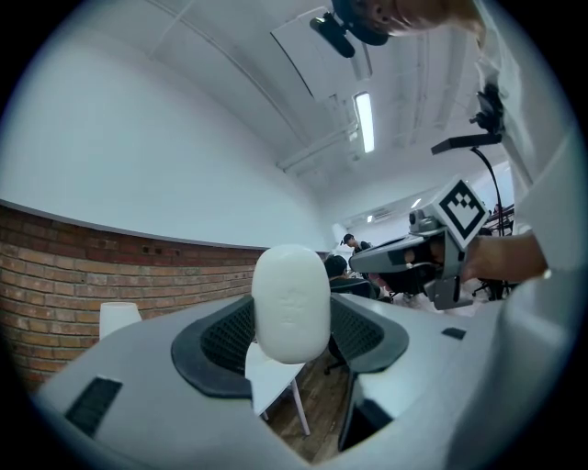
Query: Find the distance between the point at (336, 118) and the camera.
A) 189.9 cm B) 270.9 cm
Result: A) 189.9 cm
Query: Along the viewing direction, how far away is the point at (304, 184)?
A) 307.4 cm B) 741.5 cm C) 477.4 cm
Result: A) 307.4 cm
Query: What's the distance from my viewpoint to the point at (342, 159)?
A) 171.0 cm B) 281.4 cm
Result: B) 281.4 cm
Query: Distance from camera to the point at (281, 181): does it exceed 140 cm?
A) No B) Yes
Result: B) Yes
